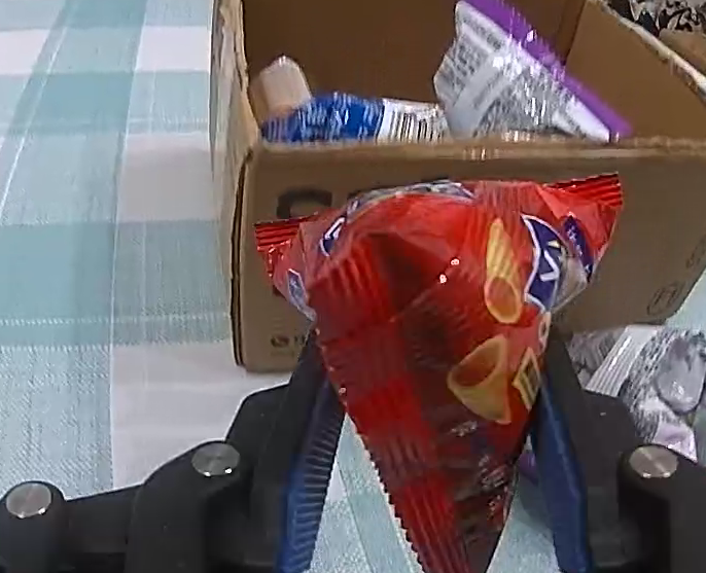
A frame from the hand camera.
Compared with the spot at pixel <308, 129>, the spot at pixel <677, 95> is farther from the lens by 7 centimeters.
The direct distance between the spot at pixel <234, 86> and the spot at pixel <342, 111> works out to 5 centimeters.
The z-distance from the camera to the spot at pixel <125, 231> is 35 centimeters.
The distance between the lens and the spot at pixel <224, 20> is 28 centimeters.
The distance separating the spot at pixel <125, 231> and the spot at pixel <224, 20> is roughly 14 centimeters.
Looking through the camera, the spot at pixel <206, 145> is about 42 centimeters away.
